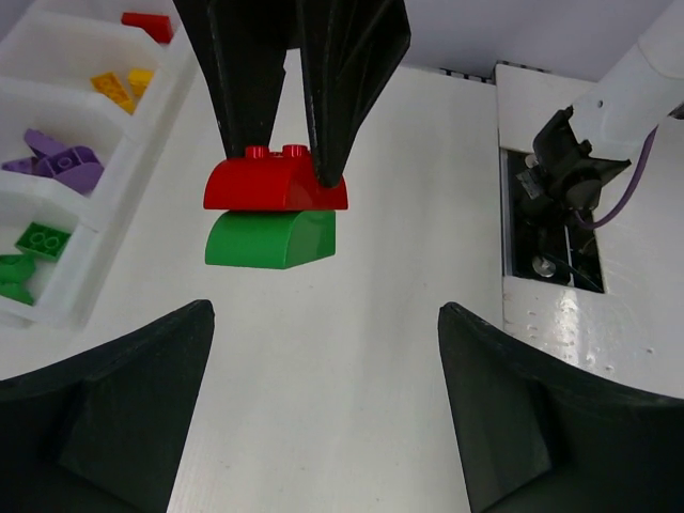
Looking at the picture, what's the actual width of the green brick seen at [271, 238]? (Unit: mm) approx. 19 mm
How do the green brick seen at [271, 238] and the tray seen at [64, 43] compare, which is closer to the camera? the green brick
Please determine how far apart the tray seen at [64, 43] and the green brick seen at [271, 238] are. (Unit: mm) approx. 572 mm
